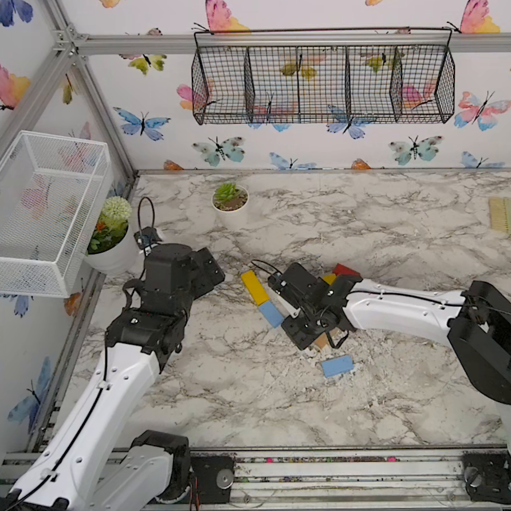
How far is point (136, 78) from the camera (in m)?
1.032
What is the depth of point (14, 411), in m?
0.810
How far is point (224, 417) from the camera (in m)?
0.825
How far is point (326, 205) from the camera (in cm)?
116.0
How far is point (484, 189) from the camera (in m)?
1.200
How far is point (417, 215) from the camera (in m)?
1.138
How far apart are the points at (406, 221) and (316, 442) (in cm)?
56.8
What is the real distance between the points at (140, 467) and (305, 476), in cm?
30.8
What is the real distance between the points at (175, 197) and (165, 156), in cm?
14.8
